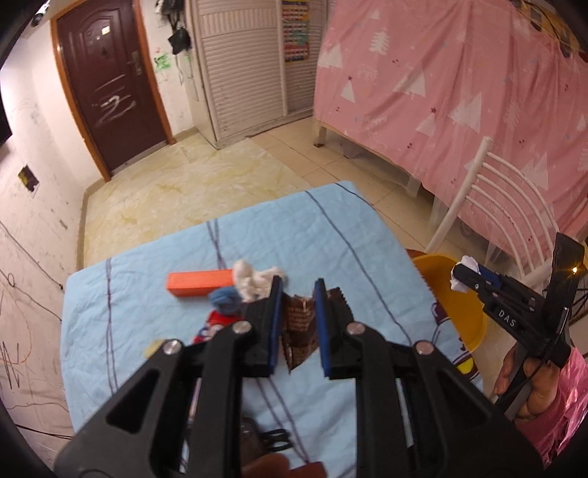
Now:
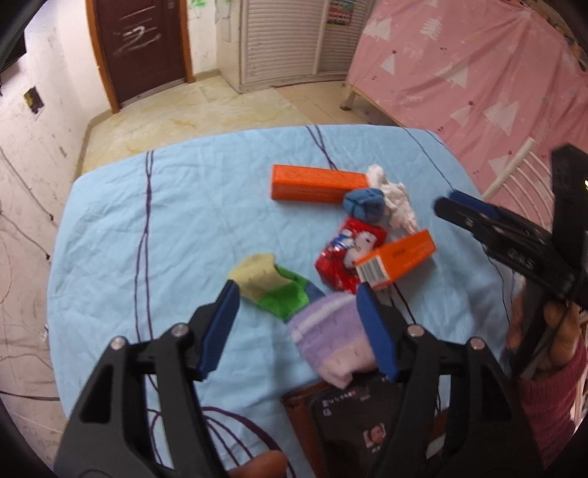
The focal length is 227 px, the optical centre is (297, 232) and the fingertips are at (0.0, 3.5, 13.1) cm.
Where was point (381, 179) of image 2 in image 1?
[242, 274]
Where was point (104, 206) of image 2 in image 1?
[86, 303]
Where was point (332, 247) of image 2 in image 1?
[198, 335]
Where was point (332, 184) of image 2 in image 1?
[204, 285]
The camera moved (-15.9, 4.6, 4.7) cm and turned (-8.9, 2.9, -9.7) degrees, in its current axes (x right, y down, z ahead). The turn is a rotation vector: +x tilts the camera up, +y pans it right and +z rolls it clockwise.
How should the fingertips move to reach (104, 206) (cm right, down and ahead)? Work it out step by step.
Match in image 1: (86, 303)
Lens distortion: too large to triangulate
Estimated depth ≈ 18.0 cm
Right of the camera ≈ -21.2 cm
Down from the camera ≈ -2.8 cm
Offset = (right, down, depth) - fingertips = (-21.2, -2.8, 18.0) - (0.0, 3.5, 13.1) = (-21.2, -6.3, 4.9) cm
Between the fingers? no
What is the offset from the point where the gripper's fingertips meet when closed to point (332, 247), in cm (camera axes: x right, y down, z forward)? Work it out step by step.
Match in image 1: (198, 335)
Lens distortion: too large to triangulate
Estimated depth ≈ 17.0 cm
Right of the camera = (x - centre x) · depth / focal length = (332 - 297) · 17.0 / 227 = 2.6 cm
Down from the camera = (y - centre y) · depth / focal length = (247 - 232) · 17.0 / 227 = 1.1 cm
Offset = (right, down, depth) - fingertips = (2.6, 1.1, 17.0) - (0.0, 3.5, 13.1) = (2.6, -2.4, 3.9) cm
Between the fingers? no
